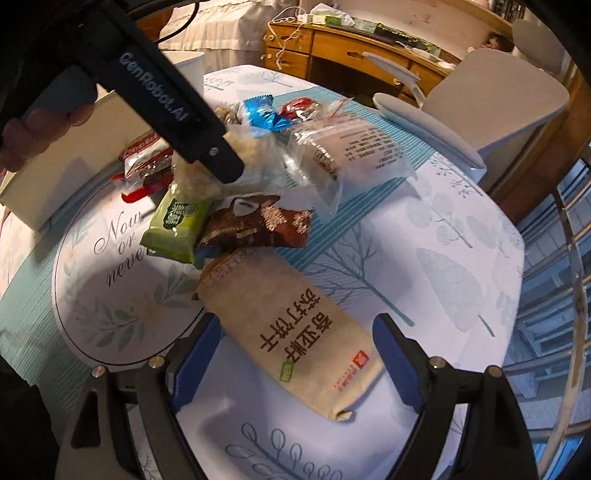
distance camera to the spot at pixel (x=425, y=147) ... 26cm
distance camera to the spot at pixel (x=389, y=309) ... 15cm
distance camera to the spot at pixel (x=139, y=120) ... 18cm
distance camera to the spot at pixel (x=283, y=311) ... 13cm
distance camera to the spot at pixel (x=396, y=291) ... 15cm
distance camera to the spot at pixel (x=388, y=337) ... 9cm
